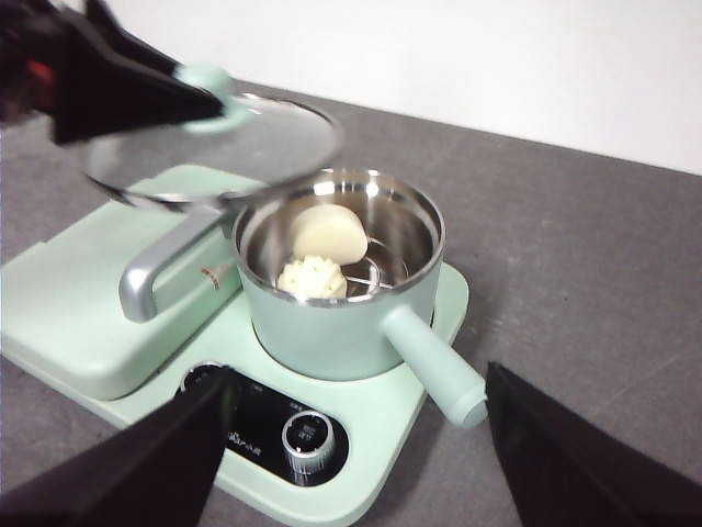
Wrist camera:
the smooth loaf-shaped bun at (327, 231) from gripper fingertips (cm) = 27.7
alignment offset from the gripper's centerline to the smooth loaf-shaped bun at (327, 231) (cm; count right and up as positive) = -2.6, -4.7
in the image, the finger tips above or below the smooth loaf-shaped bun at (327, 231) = below
